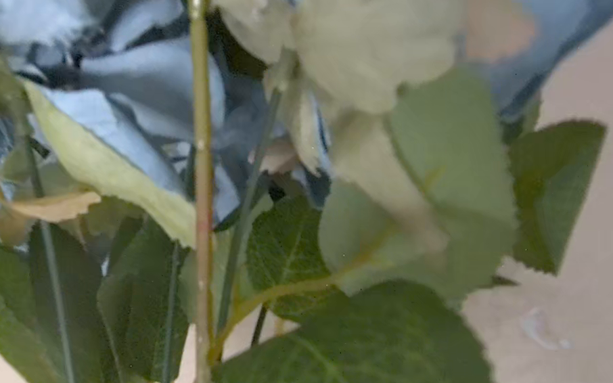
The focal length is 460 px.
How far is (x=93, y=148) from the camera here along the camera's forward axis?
0.077 meters

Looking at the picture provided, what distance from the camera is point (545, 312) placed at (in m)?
0.167

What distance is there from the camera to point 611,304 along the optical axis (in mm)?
167

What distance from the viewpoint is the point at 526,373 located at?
16.2 cm

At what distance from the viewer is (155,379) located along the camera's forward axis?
0.382 feet

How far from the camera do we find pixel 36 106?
0.074 meters

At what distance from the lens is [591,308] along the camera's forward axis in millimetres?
167
